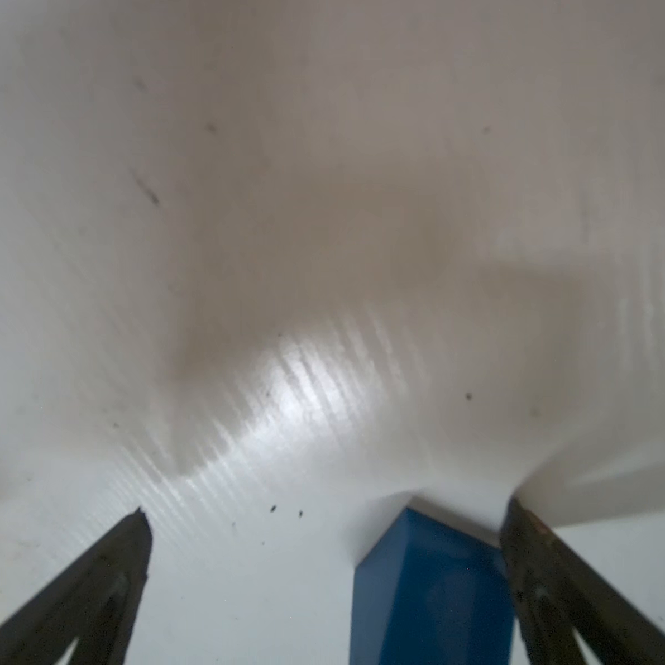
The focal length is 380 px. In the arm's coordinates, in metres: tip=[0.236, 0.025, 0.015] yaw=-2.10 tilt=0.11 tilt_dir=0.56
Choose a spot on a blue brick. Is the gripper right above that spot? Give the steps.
Blue brick: at (430, 586)
Going straight down, the gripper lands at: (322, 502)
Gap right in the picture ≈ 0.028 m
Gap up in the picture ≈ -0.006 m
Picture right, in the arm's axes = (cos(yaw), sin(yaw)) = (cos(-2.10), sin(-2.10)) = (-0.505, -0.863)
Picture up, in the arm's axes = (-sin(yaw), cos(yaw)) = (0.863, -0.505)
Move = gap right · picture right + gap up · picture up = 0.028 · (-0.505, -0.863) + (-0.006) · (0.863, -0.505) = (-0.019, -0.021) m
Target = tip + move = (0.236, 0.025) + (-0.019, -0.021) = (0.217, 0.004) m
Distance to move = √((-0.019)² + (-0.021)²) = 0.028 m
Lined up (within 0.02 m)? 0.028 ≥ 0.02, so no
